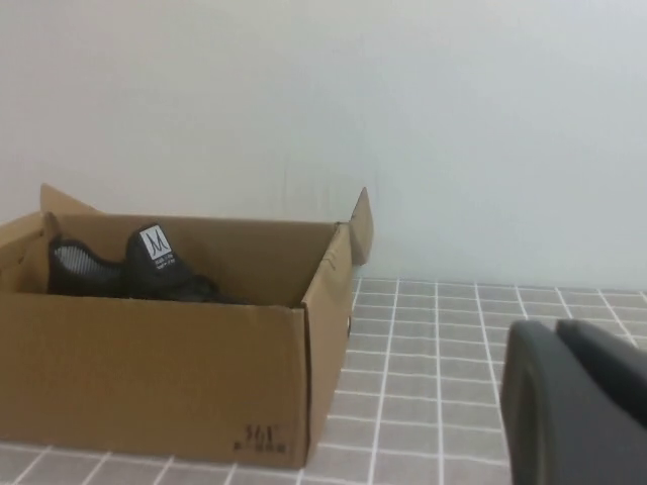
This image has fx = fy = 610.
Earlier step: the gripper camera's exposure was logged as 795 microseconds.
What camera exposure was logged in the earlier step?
795 microseconds
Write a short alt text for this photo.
Open cardboard box against a plain light wall
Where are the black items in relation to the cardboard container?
The black items are inside the open cardboard container.
Please report the distance between the lens and the spot at <283, 219>. Answer in a sentence.
The camera is 80 cm from the spot at <283, 219>.
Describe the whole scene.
An open brown cardboard box holding some black items stands on the left, on a grey surface with a grid of pale lines. A plain, light wall fills the background. A dark, blurry shape shows at the right edge, close to the camera.
